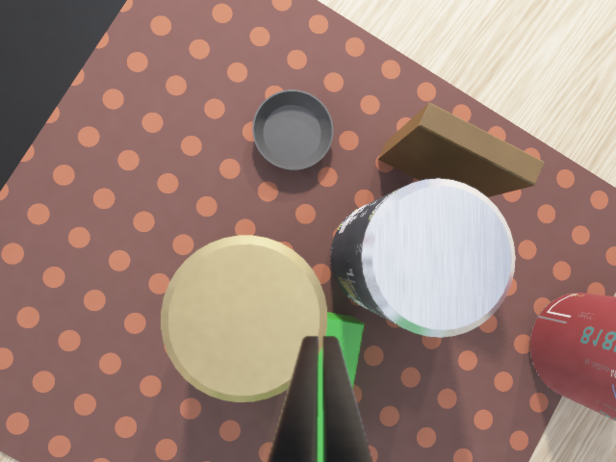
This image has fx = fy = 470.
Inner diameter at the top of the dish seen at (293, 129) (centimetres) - 5.1 cm
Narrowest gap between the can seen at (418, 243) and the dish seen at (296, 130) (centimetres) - 4.0 cm
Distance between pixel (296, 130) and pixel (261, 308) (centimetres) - 15.4 cm
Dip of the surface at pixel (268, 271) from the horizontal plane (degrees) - 0 deg
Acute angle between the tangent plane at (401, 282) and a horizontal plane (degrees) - 0 deg
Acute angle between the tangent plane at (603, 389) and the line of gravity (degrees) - 0 deg
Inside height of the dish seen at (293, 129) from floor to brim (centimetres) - 1.0 cm
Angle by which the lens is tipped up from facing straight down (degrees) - 6 deg
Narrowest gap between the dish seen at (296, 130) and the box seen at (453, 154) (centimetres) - 3.5 cm
